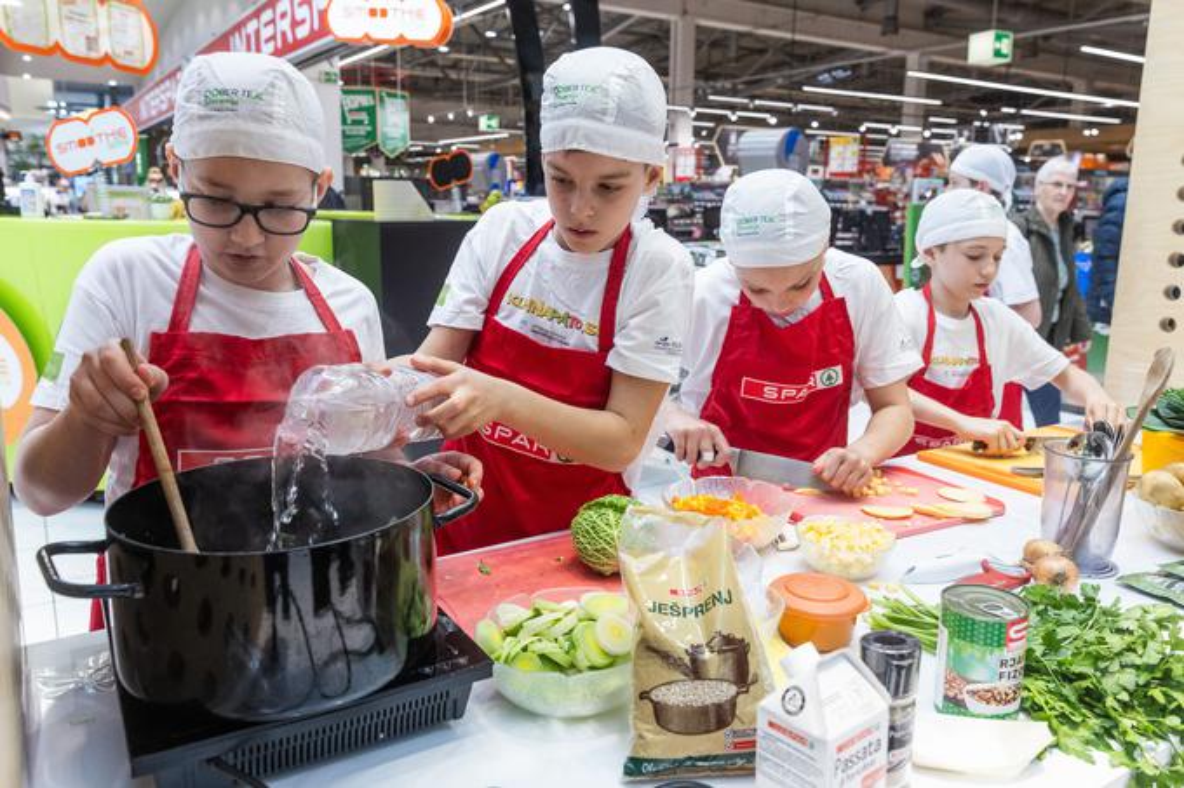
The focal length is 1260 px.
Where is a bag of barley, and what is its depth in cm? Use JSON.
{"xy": [690, 649], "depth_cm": 128.5}
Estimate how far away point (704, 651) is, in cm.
128.4
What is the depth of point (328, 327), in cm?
184.4
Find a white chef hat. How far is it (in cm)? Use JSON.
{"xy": [248, 112], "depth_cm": 159.8}
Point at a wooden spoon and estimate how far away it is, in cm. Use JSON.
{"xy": [162, 461], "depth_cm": 128.3}
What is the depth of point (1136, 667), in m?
1.441
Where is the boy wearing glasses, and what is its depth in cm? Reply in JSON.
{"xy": [202, 300], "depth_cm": 177.4}
